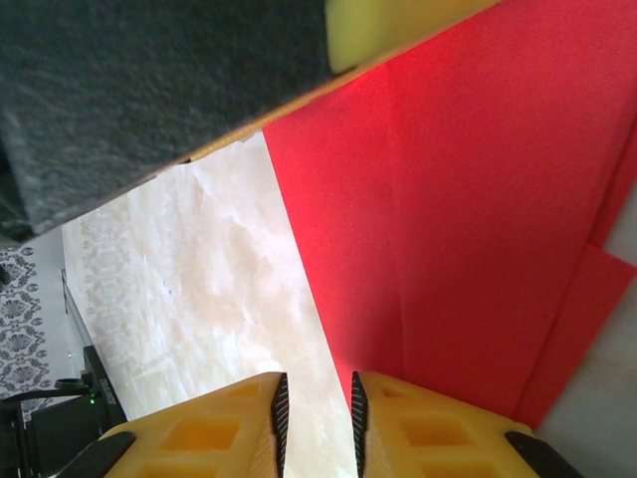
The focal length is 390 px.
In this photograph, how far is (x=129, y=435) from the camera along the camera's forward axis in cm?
6.3

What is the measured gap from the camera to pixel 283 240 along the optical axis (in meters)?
0.122

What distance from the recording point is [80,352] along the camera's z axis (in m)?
0.540

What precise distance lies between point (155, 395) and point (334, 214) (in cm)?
22.9

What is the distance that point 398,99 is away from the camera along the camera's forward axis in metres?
0.080

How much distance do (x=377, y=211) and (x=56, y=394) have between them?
0.428m

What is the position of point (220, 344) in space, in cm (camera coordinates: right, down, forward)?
(-4.3, 4.4, 17.0)

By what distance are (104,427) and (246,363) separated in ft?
1.019

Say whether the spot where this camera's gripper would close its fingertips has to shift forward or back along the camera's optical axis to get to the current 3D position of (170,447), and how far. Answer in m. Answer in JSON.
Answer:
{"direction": "back", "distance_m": 0.031}

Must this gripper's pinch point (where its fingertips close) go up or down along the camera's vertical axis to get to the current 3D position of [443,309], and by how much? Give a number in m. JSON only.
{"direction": "up", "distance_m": 0.022}

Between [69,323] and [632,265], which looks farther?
[69,323]

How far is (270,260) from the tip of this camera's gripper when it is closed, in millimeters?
50

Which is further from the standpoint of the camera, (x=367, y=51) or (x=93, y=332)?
(x=93, y=332)

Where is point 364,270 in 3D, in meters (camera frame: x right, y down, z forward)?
(0.011, 0.007, 0.096)

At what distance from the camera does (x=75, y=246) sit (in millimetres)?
464

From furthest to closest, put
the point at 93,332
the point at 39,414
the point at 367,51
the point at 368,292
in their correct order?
1. the point at 93,332
2. the point at 39,414
3. the point at 368,292
4. the point at 367,51

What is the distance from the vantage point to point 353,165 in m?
0.093

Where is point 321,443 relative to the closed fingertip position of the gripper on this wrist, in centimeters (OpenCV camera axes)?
(0.0, 2.6, 2.7)

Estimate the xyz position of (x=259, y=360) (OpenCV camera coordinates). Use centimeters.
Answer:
(-2.2, 4.3, 14.4)

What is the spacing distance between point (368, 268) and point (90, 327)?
46.5 centimetres

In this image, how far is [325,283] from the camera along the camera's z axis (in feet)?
0.353

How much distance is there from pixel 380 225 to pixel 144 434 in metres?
0.061

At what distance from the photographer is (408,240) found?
84 mm

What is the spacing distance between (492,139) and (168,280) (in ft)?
0.614

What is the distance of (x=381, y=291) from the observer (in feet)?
0.302

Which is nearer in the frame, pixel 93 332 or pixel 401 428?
pixel 401 428

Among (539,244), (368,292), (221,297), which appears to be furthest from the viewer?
(221,297)
